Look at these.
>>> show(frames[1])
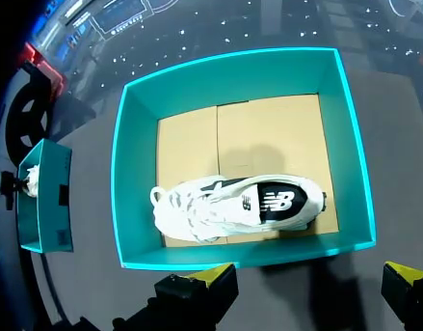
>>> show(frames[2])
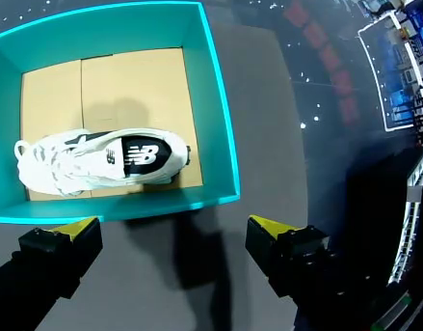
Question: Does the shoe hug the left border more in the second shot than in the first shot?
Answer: yes

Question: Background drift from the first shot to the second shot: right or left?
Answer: left

